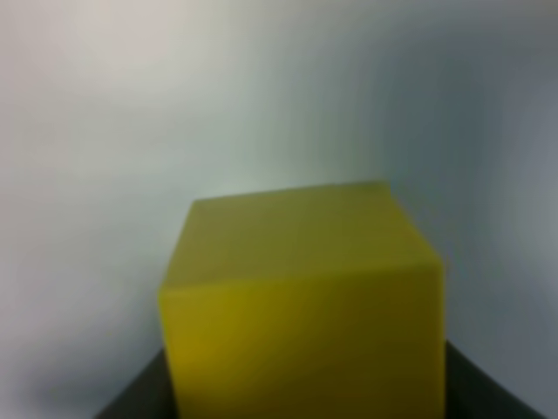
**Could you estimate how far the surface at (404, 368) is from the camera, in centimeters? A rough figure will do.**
9

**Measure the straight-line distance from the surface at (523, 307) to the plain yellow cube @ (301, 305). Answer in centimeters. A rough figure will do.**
7

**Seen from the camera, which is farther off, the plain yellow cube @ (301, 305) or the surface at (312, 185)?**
surface at (312, 185)

